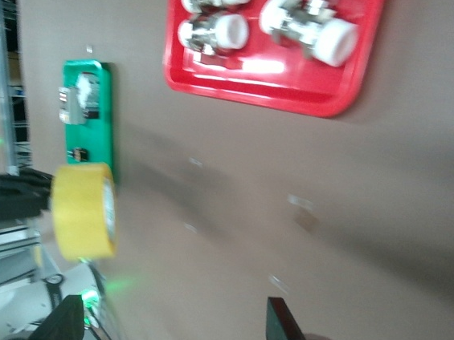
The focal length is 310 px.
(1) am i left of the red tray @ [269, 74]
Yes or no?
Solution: yes
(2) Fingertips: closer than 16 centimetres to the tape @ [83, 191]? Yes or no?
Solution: no
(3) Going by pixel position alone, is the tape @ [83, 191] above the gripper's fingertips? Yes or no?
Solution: yes
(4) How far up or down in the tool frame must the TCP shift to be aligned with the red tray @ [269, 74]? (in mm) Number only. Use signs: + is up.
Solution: 183
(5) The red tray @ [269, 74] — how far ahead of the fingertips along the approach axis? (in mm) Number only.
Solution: 266
